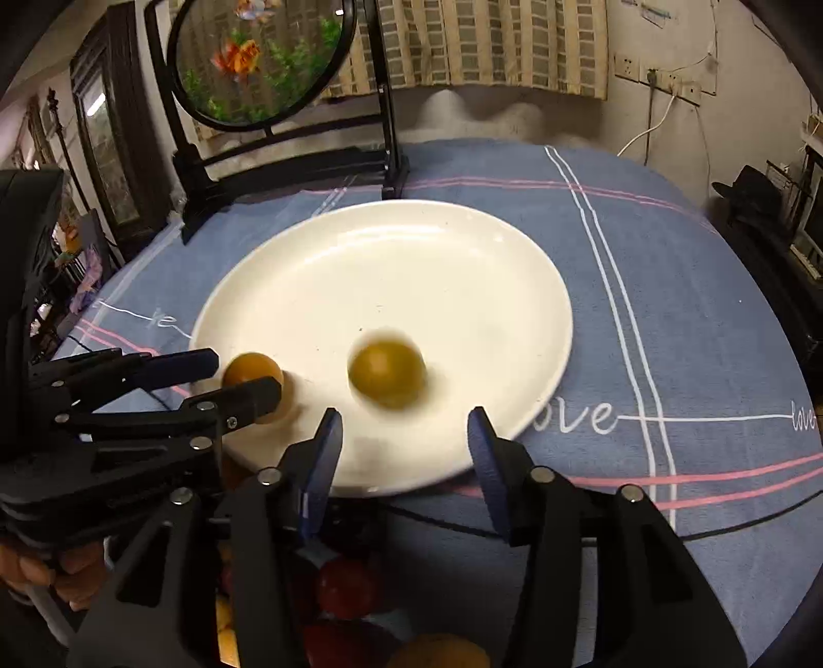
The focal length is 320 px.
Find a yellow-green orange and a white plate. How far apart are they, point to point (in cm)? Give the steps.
Yellow-green orange: pixel (387, 382), depth ≈ 14.6 cm
White plate: pixel (437, 267), depth ≈ 24.3 cm
Offset across the image ≈ 8.1 cm
Depth offset = 24.3 - 14.6 = 9.7 cm
Straight-line distance = √(offset across the image² + depth offset²) = √(8.1² + 9.7²) = 12.6 cm
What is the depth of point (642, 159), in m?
0.668
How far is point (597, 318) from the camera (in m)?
0.189
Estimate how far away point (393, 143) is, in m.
0.336
